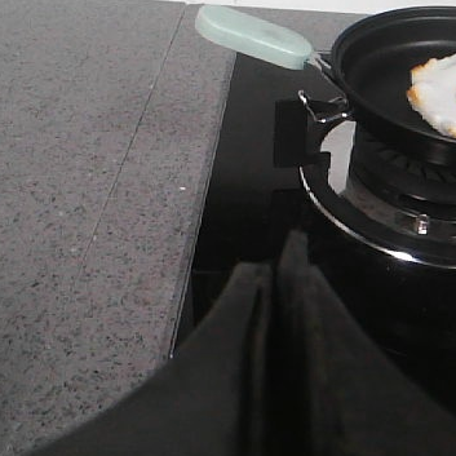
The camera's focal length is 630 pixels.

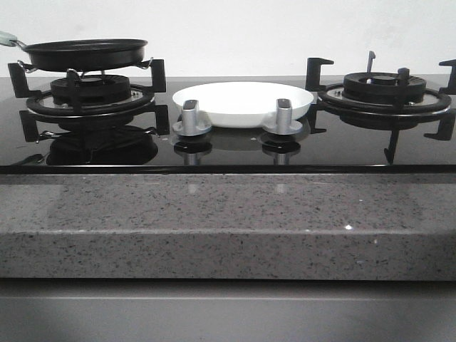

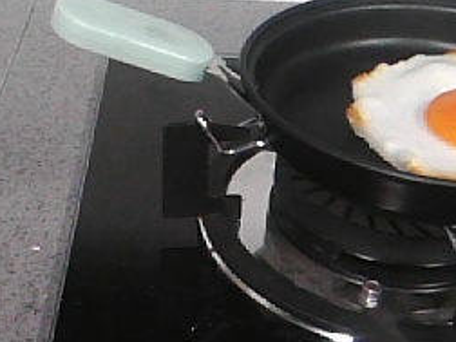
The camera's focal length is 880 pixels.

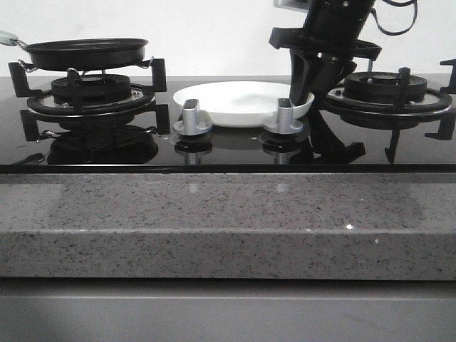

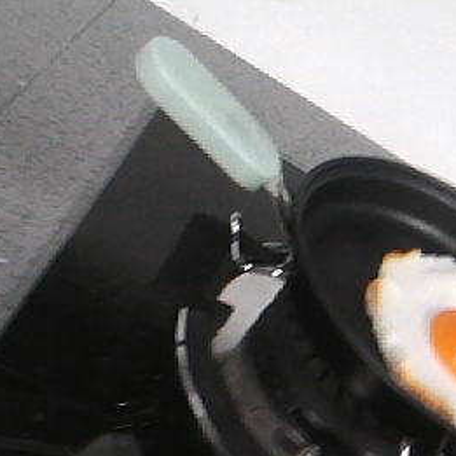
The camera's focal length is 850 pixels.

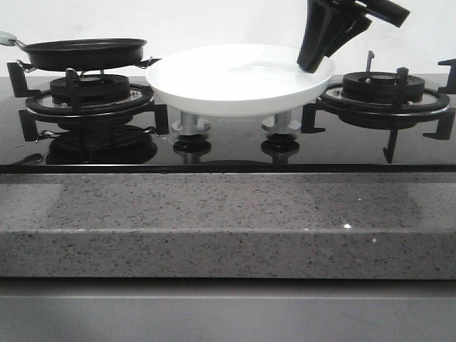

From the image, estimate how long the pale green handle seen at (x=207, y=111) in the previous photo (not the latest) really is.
6.7 centimetres
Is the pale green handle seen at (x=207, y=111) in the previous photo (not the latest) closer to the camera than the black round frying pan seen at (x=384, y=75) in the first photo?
yes
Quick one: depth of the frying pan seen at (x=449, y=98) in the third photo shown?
36.9 centimetres
